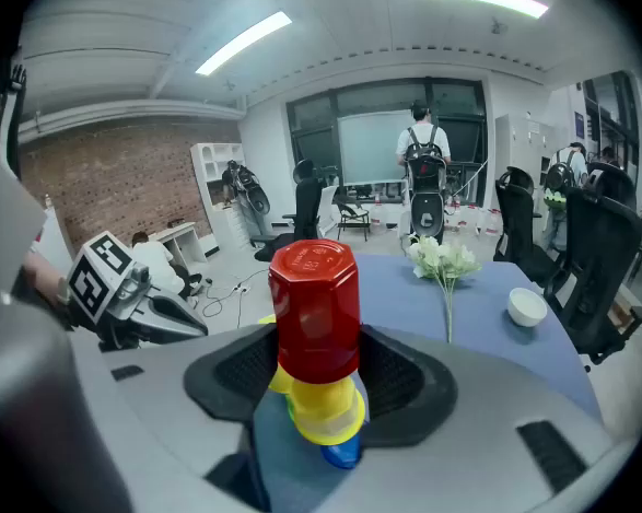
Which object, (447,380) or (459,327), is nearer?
(447,380)

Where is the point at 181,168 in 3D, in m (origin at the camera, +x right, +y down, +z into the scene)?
(-2.334, -1.423, 2.031)

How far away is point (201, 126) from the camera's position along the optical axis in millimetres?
2110

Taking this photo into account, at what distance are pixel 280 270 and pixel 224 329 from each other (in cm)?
156.6

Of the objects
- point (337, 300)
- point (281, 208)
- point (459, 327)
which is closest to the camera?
point (337, 300)

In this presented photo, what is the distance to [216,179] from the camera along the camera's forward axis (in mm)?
2477

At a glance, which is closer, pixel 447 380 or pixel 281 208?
pixel 447 380

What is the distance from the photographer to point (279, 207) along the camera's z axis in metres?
3.43

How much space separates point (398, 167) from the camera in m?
2.55

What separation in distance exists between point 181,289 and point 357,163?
3.23m

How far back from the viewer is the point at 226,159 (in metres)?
2.60

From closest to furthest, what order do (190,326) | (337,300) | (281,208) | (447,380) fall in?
1. (447,380)
2. (337,300)
3. (190,326)
4. (281,208)

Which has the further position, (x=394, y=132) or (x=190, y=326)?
(x=394, y=132)

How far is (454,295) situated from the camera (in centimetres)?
34.3

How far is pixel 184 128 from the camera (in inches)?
72.91

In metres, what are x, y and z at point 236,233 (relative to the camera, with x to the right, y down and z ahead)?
(-1.448, -0.385, 2.640)

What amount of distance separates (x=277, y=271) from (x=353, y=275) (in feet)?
0.12

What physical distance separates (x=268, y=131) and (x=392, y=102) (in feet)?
7.82

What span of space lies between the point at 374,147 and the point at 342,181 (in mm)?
869

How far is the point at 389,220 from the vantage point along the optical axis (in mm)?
2596

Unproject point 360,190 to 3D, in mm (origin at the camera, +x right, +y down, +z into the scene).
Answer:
(782, -1293, 3070)

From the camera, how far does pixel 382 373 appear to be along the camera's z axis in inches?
2.66

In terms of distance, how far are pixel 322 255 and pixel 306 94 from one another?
148.00 inches
